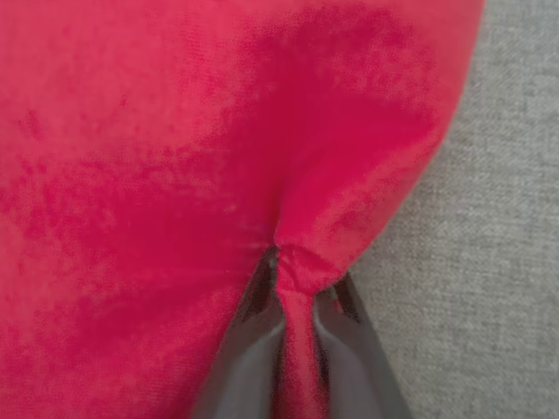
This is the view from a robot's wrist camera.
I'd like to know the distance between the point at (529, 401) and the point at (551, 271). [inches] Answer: About 1.2 in.
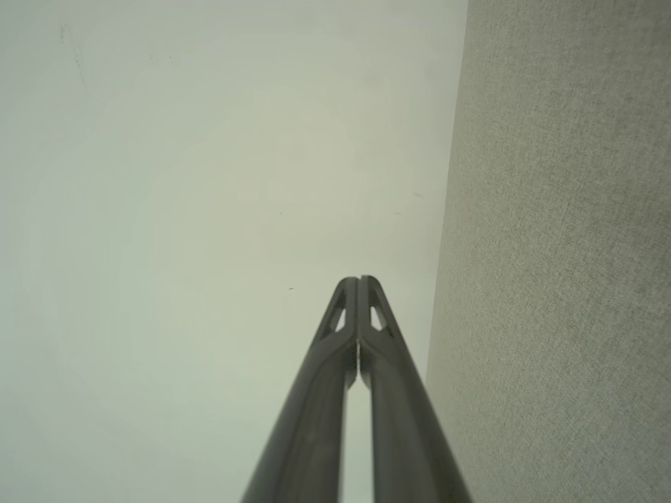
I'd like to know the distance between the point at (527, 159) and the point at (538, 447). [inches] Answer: About 7.7 in.
